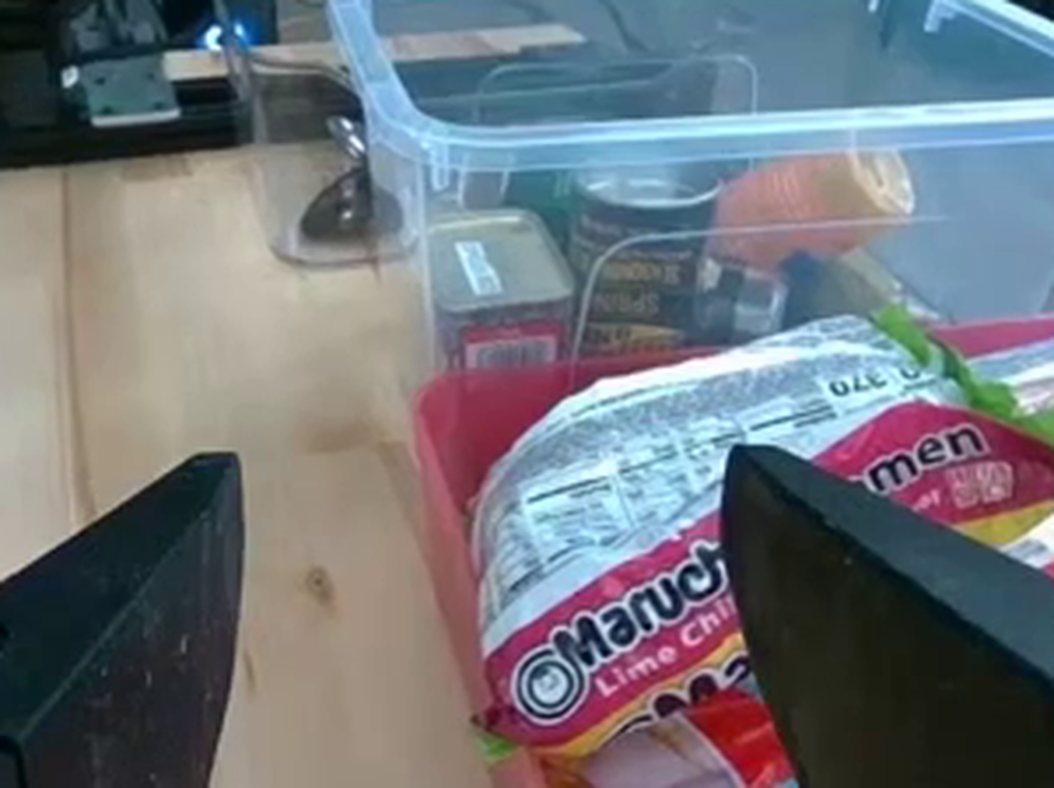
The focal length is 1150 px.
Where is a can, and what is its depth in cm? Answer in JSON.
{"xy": [502, 288], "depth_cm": 36.4}
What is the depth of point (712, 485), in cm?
24.6
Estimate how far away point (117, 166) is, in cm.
66.6
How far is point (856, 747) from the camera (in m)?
0.092
